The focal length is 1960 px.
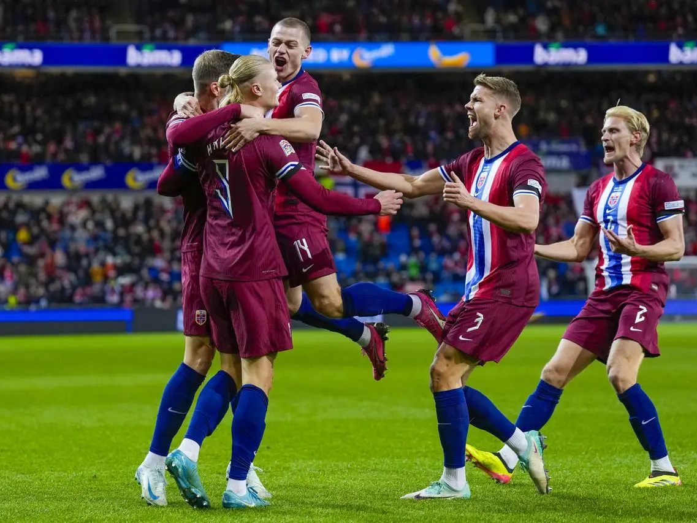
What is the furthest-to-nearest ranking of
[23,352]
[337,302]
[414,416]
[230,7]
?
[230,7], [23,352], [414,416], [337,302]

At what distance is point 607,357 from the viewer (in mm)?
12978

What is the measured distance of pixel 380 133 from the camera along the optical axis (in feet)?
229

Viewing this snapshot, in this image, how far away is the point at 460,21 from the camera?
73.6 metres

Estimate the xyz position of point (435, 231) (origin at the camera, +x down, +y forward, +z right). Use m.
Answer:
(-1.01, 66.20, 2.93)

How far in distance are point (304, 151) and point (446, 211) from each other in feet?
184

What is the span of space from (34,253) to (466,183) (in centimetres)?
4866

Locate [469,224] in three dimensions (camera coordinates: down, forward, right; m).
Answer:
(-0.22, 11.89, 0.73)

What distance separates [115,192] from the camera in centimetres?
6396

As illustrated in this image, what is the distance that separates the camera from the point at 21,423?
19.8 meters

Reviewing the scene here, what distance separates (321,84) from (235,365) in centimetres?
6248

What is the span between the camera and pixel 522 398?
23.2 metres

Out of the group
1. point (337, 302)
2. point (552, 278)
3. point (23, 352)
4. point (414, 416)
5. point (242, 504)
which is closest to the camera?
point (242, 504)

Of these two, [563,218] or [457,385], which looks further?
[563,218]

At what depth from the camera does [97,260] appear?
60.2 meters

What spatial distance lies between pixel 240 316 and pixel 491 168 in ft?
6.59

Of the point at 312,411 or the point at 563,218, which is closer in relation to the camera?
the point at 312,411

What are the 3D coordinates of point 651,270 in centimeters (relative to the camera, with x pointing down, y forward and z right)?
(6, 1289, 199)

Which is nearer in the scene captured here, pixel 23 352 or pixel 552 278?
pixel 23 352

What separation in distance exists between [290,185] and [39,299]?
46194 millimetres

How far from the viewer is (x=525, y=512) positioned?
10.5 m

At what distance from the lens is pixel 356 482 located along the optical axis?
12586mm

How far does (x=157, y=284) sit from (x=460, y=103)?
18.4m
